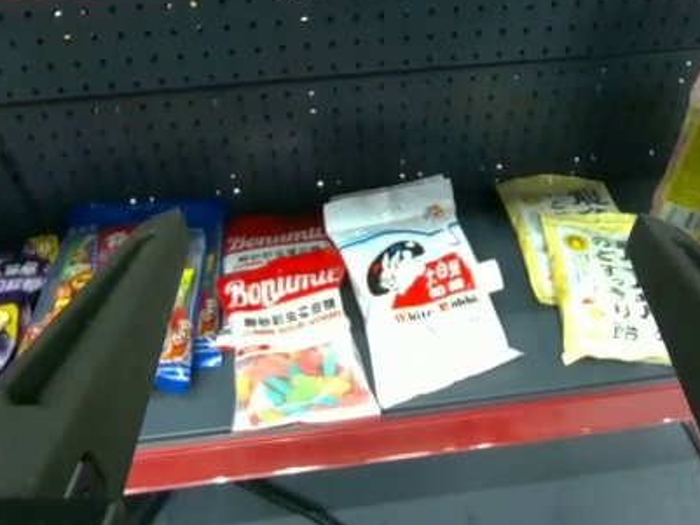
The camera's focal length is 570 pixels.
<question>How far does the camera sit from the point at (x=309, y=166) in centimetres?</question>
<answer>66.9 cm.</answer>
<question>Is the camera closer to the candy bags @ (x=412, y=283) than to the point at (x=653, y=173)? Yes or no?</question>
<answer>Yes.</answer>
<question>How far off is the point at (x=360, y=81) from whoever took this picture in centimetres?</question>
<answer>60.1 cm.</answer>
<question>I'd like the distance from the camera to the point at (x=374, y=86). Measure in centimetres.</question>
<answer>60.7 cm.</answer>
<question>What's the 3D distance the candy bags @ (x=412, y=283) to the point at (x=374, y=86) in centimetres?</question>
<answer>21.6 cm.</answer>
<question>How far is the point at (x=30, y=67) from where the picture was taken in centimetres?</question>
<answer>56.0 cm.</answer>
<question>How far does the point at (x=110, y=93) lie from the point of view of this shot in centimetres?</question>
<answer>58.4 cm.</answer>
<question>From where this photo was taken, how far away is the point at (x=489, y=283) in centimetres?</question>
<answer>57.7 cm.</answer>
